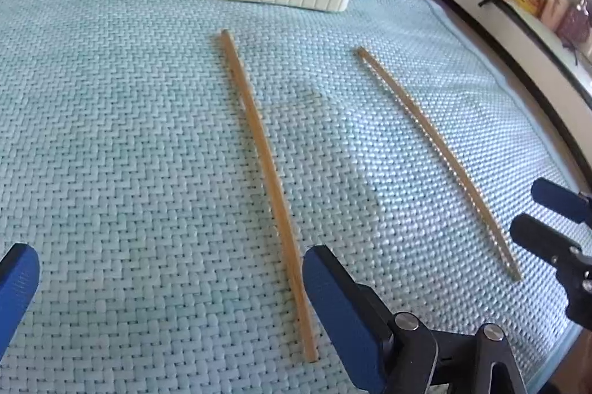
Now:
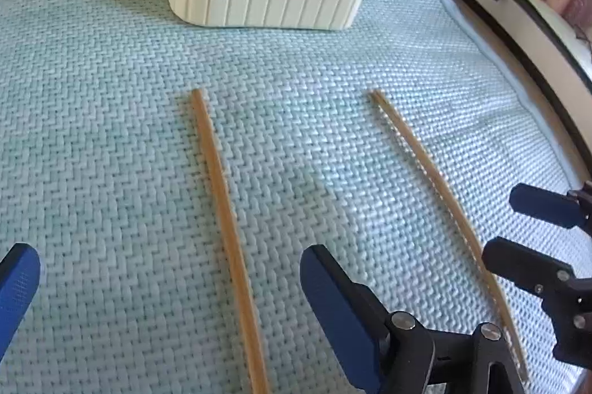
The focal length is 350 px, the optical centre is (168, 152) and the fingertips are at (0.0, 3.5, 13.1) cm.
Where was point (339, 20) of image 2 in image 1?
[334, 2]
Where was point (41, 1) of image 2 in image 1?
out of view
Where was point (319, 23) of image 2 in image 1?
[318, 4]
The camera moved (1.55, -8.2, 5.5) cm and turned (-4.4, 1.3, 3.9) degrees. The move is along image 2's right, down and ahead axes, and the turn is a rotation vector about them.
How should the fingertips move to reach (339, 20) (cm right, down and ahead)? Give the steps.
In image 1: (334, 2)
Lens distortion: too large to triangulate
Estimated depth: about 24.2 cm
Right of the camera: about 13.7 cm
Down from the camera: about -10.6 cm
Offset = (right, down, depth) - fingertips = (13.7, -10.6, 24.2) - (0.0, 3.5, 13.1) = (13.7, -14.1, 11.1) cm
Would closing now pinch that exact spot? no
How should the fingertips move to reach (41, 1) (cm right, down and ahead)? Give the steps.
In image 1: out of view, so can't triangulate
Estimated depth: about 25.7 cm
Right of the camera: about -10.6 cm
Down from the camera: about -12.6 cm
Offset = (right, down, depth) - fingertips = (-10.6, -12.6, 25.7) - (0.0, 3.5, 13.1) = (-10.6, -16.1, 12.6) cm
Would closing now pinch that exact spot? no
